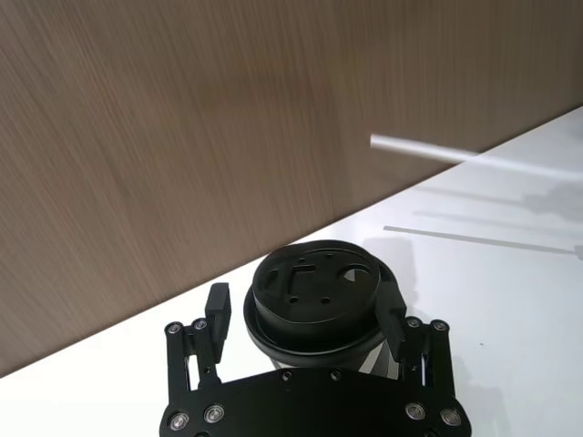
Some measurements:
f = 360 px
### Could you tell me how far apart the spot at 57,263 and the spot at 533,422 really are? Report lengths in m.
0.384 metres

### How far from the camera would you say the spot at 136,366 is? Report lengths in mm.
315 millimetres

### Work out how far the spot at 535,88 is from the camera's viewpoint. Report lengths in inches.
20.7 inches

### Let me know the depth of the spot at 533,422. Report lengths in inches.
8.3 inches

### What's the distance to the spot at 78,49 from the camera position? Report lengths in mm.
280 millimetres

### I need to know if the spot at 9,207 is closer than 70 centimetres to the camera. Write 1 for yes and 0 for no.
1

